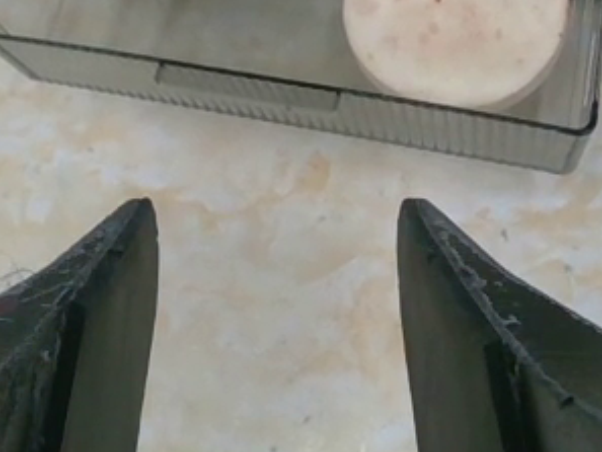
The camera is 38.2 centimeters above the work surface.
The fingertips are 24.0 centimeters off the work surface.
